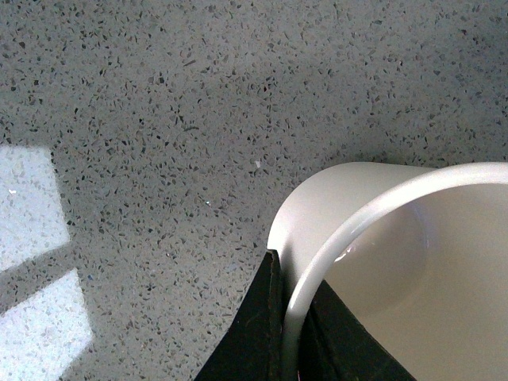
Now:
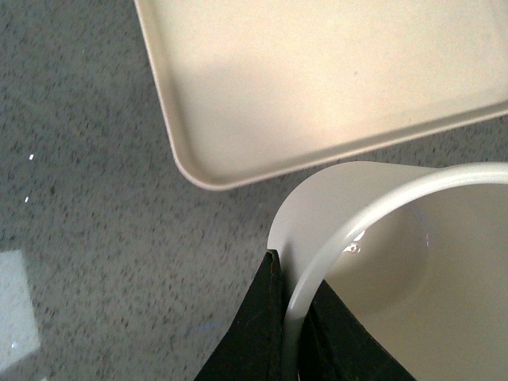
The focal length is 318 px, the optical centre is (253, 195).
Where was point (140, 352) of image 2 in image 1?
out of view
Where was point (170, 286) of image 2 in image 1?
out of view
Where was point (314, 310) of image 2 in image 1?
on the gripper
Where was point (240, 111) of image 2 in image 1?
out of view
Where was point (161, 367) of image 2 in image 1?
out of view
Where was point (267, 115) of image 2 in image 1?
out of view
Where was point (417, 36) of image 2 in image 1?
out of view
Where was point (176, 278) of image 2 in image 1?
out of view
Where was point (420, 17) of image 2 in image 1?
out of view
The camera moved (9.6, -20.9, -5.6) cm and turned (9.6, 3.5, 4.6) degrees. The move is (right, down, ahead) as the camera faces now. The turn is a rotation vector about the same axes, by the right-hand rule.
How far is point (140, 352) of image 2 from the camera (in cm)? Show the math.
Same point in image 1: out of view, so can't triangulate
Estimated depth ≈ 22.3 cm
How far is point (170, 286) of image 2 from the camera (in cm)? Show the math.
Same point in image 1: out of view, so can't triangulate
Estimated depth ≈ 22.9 cm
